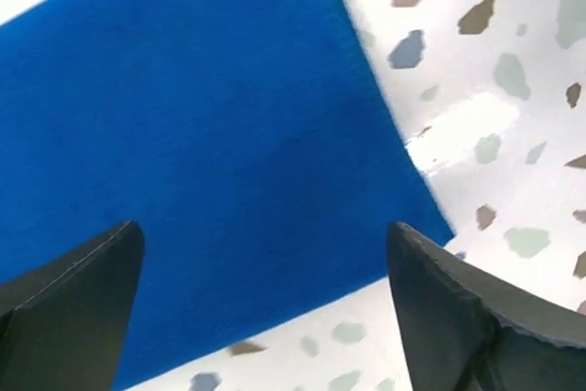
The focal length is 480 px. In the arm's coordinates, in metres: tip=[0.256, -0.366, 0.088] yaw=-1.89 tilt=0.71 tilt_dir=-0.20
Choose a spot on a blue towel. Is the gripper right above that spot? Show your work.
Blue towel: at (191, 95)
Where the gripper would land: (282, 186)
Offset right in the image ~ -0.040 m
Offset up in the image ~ 0.039 m
Image right, in the arm's axes = (cos(yaw), sin(yaw)) = (cos(-1.89), sin(-1.89)) = (-0.314, -0.949)
Image up, in the arm's axes = (-sin(yaw), cos(yaw)) = (0.949, -0.314)
Move = offset right * image right + offset up * image up = -0.040 * (-0.314, -0.949) + 0.039 * (0.949, -0.314) = (0.050, 0.026) m
Target = tip + move = (0.256, -0.366) + (0.050, 0.026) = (0.306, -0.340) m
Length of the move = sqrt(0.050**2 + 0.026**2) = 0.056 m
Lined up (within 0.02 m)? 0.056 >= 0.02, so no
